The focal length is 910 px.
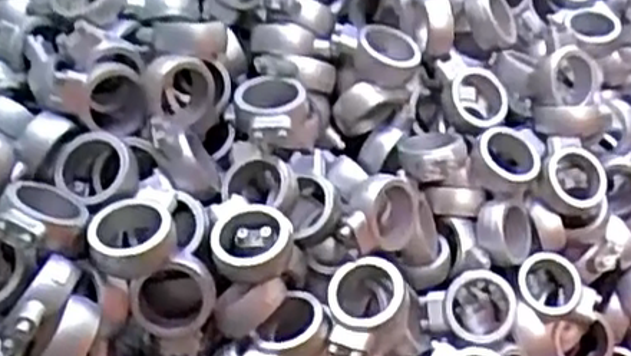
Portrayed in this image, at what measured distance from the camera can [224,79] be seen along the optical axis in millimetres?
343

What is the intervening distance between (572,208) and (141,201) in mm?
161

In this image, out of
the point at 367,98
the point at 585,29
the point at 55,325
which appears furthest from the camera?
the point at 585,29

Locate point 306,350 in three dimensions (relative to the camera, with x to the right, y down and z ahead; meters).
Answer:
(-0.003, 0.055, 0.293)

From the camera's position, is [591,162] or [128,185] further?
[591,162]

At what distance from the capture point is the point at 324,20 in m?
0.338

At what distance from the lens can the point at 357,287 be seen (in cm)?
31.2

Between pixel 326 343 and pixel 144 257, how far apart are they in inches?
2.55

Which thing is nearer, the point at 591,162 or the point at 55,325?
the point at 55,325

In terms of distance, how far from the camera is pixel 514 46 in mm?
363

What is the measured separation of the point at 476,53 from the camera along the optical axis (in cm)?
36.7

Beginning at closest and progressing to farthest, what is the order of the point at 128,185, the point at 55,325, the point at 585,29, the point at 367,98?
the point at 55,325, the point at 128,185, the point at 367,98, the point at 585,29

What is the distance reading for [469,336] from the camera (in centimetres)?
31.9

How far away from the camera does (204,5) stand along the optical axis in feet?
1.168

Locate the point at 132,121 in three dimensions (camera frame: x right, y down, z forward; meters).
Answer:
(-0.065, -0.020, 0.328)

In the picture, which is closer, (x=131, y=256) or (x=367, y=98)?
(x=131, y=256)

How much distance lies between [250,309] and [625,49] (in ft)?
0.734

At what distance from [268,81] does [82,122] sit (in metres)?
0.066

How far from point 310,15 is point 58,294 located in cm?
13.7

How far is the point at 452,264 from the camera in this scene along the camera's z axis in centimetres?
34.5

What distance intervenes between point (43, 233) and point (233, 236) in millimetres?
59

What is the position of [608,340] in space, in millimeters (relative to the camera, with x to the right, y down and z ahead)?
(115, 64, 351)

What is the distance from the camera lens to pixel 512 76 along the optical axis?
1.165 feet
